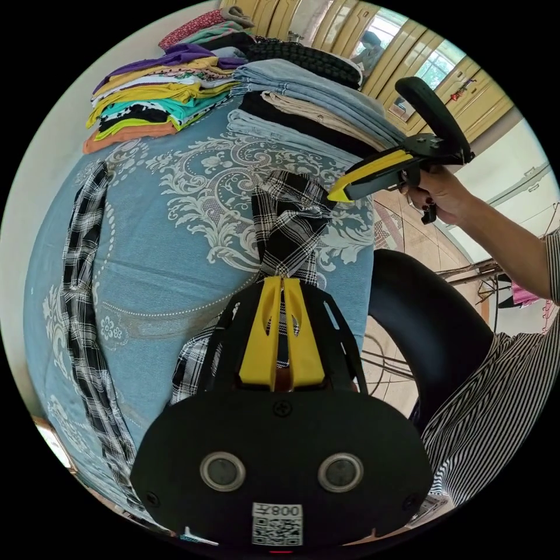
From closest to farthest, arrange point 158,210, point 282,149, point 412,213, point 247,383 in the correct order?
point 247,383 → point 158,210 → point 282,149 → point 412,213

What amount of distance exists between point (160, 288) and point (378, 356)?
1209 millimetres

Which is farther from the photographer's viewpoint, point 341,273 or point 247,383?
point 341,273

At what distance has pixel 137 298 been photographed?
21.0cm

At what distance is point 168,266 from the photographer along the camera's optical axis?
0.228 meters

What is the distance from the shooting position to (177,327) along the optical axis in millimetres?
218

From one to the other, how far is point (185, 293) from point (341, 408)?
251 millimetres

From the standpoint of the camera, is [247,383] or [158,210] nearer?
[247,383]

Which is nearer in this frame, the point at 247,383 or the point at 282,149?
the point at 247,383

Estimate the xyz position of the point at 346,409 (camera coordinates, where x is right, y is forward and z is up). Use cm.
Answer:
(2.3, 4.5, -4.4)

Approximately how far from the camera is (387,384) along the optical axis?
3.092ft

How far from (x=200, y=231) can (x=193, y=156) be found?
20.5cm

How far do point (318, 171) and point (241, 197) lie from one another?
0.181 m

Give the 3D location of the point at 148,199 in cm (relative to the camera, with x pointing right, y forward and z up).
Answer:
(-26.6, 23.5, 17.0)

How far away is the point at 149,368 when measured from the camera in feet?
0.644

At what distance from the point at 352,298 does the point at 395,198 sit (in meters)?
1.632

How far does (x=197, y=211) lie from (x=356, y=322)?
1.117 ft

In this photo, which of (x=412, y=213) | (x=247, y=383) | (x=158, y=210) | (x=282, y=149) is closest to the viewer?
(x=247, y=383)

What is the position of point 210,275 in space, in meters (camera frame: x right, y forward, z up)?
(-0.109, 0.239, 0.014)

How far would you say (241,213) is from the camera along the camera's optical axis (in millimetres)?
262

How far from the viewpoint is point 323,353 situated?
0.233 ft

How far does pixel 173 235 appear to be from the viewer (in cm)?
23.7

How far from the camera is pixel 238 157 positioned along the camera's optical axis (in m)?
0.280
